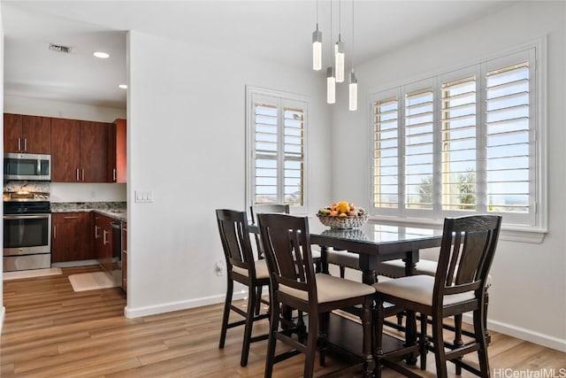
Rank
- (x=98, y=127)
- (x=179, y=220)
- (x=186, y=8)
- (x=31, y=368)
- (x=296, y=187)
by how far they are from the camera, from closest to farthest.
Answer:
(x=31, y=368) → (x=186, y=8) → (x=179, y=220) → (x=296, y=187) → (x=98, y=127)

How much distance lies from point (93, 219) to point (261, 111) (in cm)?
359

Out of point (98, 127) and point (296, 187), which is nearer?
point (296, 187)

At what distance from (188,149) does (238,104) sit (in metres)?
0.77

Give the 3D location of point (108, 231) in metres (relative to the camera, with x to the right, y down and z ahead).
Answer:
(-2.27, 0.55, 4.92)

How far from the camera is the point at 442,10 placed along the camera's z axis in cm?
311

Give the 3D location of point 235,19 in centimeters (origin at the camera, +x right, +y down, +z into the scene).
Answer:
(-41, -147, 329)

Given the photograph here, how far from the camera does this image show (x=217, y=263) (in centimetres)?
396

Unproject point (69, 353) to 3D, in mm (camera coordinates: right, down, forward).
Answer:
(-1499, 1154, 2656)

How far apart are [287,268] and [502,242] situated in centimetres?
201

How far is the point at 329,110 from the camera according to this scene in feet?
15.9

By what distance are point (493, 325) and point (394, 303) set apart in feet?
5.09

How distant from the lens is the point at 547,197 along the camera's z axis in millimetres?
2797

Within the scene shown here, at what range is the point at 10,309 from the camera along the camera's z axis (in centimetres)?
368

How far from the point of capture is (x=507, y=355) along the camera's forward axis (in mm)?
2633

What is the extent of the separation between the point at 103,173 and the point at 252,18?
166 inches

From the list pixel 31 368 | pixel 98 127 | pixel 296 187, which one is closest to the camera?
pixel 31 368

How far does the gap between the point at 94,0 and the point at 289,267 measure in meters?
2.57

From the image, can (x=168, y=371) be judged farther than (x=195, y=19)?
No

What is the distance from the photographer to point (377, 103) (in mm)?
4238

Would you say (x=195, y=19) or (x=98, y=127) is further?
(x=98, y=127)

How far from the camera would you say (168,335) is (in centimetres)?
299

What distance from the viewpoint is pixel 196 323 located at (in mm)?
3281
